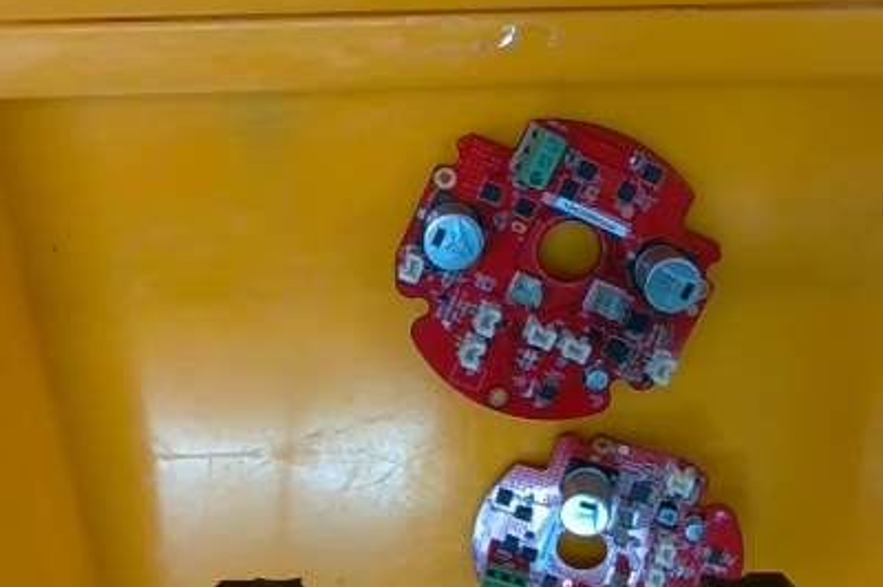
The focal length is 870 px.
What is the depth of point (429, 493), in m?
0.296
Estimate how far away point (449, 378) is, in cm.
26.0
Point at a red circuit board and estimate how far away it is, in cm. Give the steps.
Pixel: (506, 332)
Edge pixels: (491, 408), (615, 134)
Size in pixels = √((615 - 491)² + (408 - 134)²) = 301 px
Real size ≈ 9.0 cm
Depth = focal length · real size / size in pixels = 870 · 9.0 / 301 = 26.0 cm
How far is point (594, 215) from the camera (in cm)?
25.4
